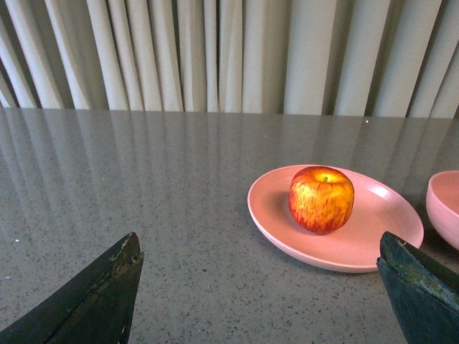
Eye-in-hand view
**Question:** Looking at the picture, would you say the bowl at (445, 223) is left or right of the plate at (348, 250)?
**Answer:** right

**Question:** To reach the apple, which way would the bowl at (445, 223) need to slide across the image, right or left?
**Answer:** left

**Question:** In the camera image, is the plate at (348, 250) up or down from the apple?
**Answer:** down

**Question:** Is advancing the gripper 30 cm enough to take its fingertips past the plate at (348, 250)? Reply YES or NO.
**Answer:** YES

